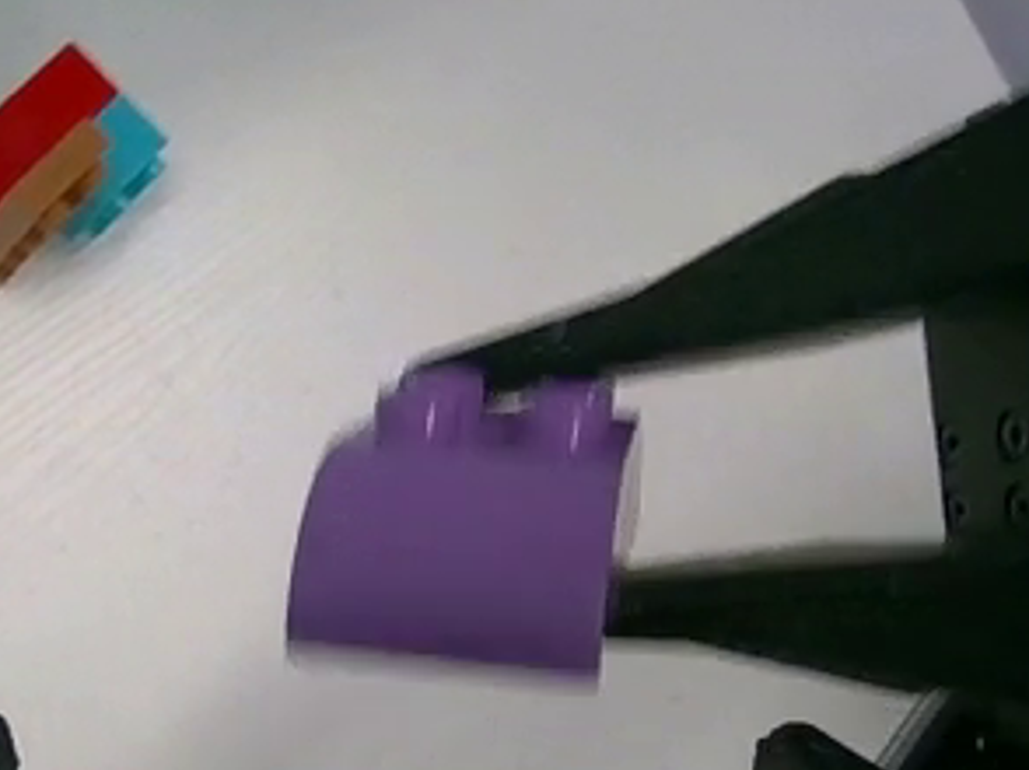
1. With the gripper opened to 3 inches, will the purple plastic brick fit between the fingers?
Yes
